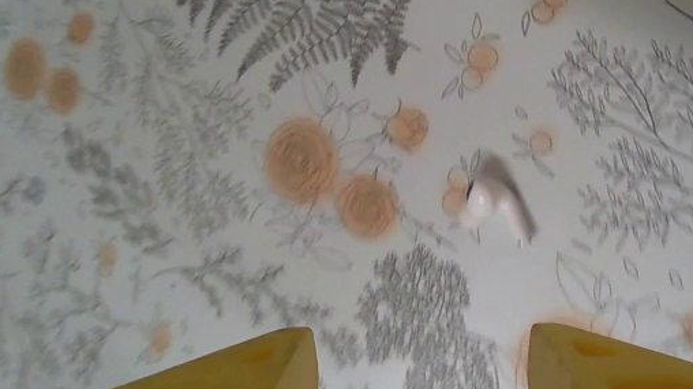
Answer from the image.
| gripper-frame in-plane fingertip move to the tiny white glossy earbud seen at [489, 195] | right by 3 cm and down by 4 cm |
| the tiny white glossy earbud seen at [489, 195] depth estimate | 22 cm |
